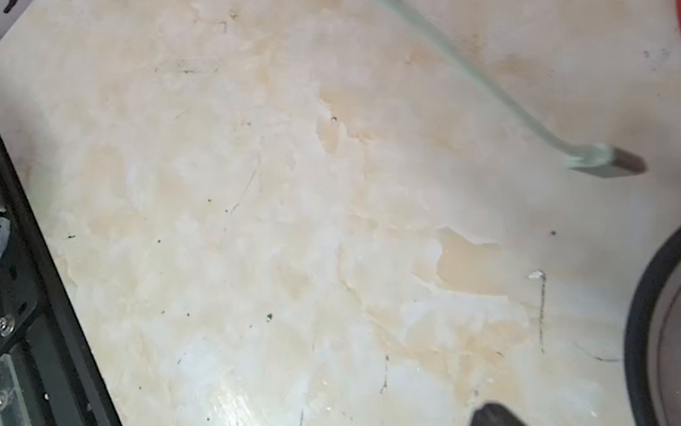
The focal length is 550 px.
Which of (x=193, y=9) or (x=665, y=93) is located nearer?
(x=665, y=93)

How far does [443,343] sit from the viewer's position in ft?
0.999

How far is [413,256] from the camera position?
1.057 ft

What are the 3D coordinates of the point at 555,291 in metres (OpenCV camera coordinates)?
(0.096, 0.031, 0.295)

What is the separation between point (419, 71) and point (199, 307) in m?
0.201

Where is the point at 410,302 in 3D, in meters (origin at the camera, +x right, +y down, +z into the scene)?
(0.033, 0.042, 0.316)

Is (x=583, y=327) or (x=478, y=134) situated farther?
(x=478, y=134)

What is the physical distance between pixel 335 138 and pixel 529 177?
0.373 feet

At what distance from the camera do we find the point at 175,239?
0.384m

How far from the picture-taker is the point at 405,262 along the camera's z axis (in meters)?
0.323

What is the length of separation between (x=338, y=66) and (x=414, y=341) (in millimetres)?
174

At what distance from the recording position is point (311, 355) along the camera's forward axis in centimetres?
32.6

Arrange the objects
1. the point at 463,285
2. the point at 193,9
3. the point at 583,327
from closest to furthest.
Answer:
the point at 583,327 → the point at 463,285 → the point at 193,9

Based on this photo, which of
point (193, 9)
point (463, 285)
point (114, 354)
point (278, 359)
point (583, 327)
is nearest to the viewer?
point (583, 327)

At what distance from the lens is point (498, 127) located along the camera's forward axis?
0.328 metres

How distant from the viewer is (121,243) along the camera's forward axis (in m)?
0.402

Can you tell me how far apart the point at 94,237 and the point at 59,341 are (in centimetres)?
7.6

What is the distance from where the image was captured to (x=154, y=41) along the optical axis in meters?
0.461

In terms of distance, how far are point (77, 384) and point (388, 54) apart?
0.306 meters

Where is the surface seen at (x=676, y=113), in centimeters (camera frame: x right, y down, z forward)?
(15.5, -4.8, 30.0)

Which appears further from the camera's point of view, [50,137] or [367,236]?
[50,137]

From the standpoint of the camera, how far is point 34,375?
15.63 inches

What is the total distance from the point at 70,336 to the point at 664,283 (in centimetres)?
35.6
